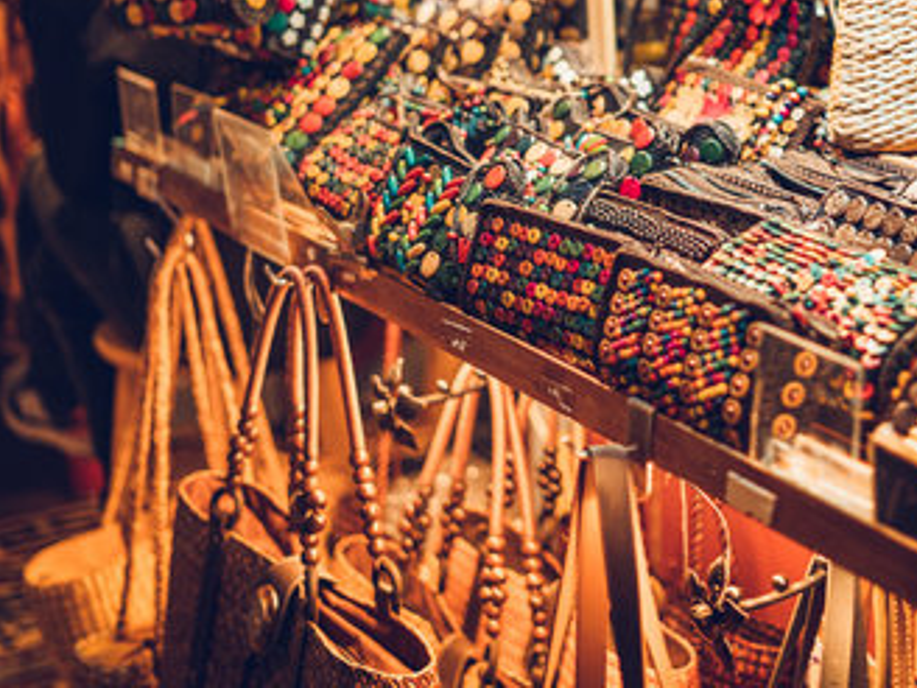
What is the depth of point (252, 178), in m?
2.365
